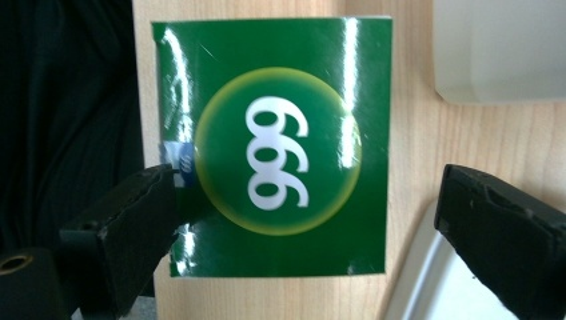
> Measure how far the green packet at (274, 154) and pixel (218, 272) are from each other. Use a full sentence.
The straight-line distance between the green packet at (274, 154) and pixel (218, 272) is 46 mm.
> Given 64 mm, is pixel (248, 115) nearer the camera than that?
no
